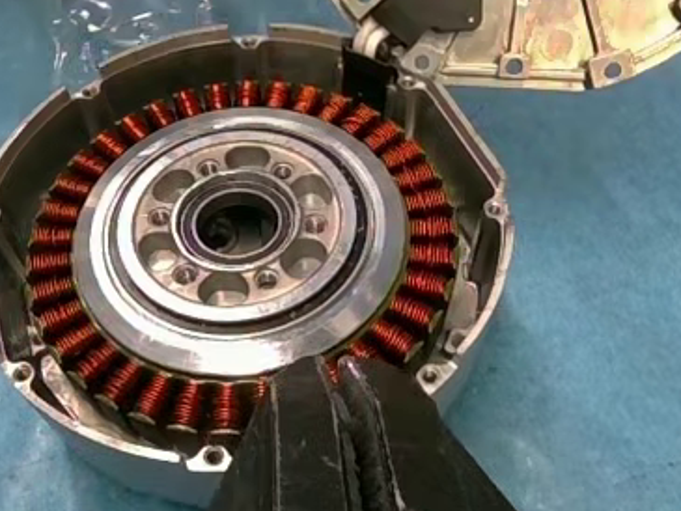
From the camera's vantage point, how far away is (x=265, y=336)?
11.8 cm

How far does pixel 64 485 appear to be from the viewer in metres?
0.130

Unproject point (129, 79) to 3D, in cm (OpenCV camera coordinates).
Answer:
(-4.4, -3.6, 15.1)

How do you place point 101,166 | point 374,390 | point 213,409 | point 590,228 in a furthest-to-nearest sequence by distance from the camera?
point 590,228 → point 101,166 → point 213,409 → point 374,390

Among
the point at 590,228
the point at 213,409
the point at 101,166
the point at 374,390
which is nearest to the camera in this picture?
the point at 374,390

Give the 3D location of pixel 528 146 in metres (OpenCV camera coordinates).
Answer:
(0.043, -0.025, 0.180)

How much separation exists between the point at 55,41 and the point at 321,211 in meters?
0.126

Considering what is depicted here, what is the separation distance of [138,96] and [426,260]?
0.072 meters

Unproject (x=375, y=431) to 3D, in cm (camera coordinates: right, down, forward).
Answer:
(0.4, 1.8, 7.6)

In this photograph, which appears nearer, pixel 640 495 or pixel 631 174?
pixel 640 495

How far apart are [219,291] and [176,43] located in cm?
5.8

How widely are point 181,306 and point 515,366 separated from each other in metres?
0.066

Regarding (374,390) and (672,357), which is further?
(672,357)

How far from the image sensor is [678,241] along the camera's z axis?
0.162 m

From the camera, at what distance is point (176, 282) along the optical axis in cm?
12.5

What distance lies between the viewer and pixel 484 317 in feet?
0.388

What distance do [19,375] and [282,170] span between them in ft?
0.198

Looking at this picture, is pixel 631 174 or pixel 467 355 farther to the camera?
pixel 631 174

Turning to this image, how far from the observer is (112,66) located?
0.486ft

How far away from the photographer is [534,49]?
0.148 metres

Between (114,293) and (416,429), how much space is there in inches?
2.65

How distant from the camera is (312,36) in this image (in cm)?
15.4

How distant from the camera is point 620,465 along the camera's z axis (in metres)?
0.133
